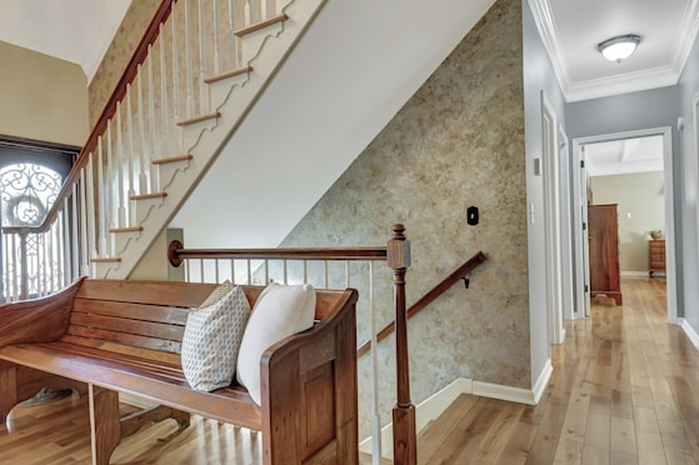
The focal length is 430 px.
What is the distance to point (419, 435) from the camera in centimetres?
214

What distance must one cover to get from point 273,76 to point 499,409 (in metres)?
2.14

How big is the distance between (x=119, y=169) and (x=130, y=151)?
6.5 inches

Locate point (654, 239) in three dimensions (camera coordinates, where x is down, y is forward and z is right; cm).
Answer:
(14, 880, 631)

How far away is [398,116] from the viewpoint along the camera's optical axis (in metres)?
2.96

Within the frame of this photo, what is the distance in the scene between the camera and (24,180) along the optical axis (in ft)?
14.3

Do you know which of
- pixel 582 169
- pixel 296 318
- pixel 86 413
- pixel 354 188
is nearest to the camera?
pixel 296 318

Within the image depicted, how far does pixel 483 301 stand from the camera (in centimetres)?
261

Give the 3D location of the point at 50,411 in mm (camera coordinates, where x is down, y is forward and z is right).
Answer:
(1086, 2586, -1807)

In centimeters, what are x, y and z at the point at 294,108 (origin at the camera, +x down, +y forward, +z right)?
(-67, 230, -29)

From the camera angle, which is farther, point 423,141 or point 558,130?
point 558,130

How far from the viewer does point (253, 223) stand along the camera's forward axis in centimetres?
306

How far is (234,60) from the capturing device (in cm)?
228

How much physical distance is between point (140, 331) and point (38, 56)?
3.75 m

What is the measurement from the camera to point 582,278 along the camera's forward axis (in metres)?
4.77

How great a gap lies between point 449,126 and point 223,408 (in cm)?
209

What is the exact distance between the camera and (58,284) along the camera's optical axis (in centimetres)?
347

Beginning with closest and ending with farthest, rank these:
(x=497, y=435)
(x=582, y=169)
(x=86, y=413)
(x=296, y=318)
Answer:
(x=296, y=318) < (x=497, y=435) < (x=86, y=413) < (x=582, y=169)

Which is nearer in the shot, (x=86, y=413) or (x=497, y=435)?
(x=497, y=435)

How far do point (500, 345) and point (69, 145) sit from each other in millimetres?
4724

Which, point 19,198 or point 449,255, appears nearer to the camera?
point 449,255

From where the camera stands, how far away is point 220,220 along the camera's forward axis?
2774 mm

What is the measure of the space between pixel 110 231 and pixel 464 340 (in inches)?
91.7
